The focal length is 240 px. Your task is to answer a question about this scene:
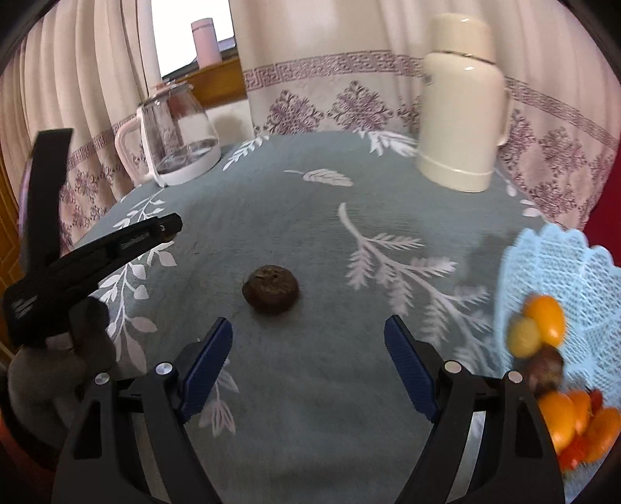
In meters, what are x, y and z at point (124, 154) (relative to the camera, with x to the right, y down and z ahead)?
(-0.328, -0.181, 0.304)

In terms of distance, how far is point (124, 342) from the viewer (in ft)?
0.536

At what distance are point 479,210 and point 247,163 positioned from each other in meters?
0.367

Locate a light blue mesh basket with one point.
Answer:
(562, 267)

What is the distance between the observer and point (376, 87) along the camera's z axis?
0.390m

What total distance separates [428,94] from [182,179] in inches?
16.79

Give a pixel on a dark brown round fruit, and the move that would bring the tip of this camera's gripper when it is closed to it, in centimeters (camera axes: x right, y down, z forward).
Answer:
(270, 289), offset (-2.8, -1.2, 3.9)

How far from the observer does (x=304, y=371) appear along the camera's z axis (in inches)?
5.51

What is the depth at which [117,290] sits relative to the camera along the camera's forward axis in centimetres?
21.3

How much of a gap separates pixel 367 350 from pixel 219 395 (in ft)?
0.338

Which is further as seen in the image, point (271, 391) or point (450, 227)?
point (450, 227)

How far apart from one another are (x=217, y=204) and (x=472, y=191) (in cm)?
34.8

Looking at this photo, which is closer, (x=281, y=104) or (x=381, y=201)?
(x=381, y=201)

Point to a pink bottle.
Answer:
(205, 40)

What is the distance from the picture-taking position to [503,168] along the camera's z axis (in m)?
0.312

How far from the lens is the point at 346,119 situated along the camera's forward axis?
1.558 ft

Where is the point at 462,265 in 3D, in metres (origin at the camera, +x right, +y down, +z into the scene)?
(0.136, 0.009, 0.180)

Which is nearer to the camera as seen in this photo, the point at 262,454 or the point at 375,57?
the point at 262,454

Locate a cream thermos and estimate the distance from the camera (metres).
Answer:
[461,104], 0.197 metres

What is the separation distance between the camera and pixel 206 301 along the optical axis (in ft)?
0.626

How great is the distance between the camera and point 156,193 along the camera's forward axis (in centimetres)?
38.3
